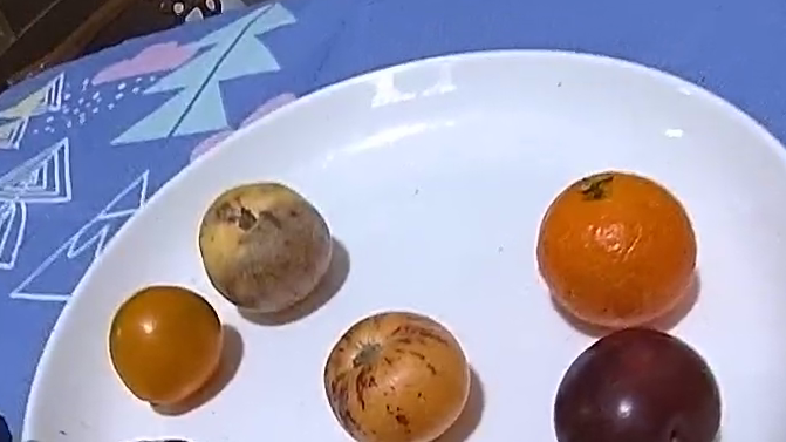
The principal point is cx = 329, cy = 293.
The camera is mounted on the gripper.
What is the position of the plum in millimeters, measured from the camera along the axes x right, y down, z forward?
(66, 24, 148)
